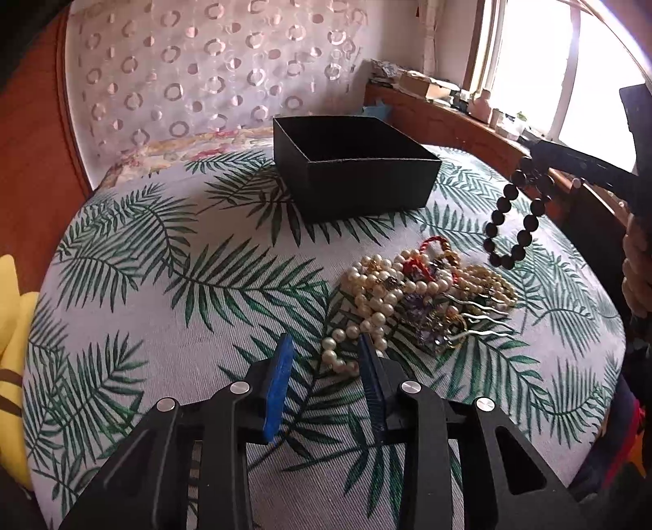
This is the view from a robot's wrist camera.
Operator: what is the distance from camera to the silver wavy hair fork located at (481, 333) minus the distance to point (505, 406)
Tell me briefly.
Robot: Approximately 0.034 metres.
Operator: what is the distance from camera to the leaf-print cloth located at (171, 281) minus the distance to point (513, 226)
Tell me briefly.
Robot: Approximately -0.094 metres.
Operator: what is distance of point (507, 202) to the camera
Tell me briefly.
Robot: Around 0.141 metres.
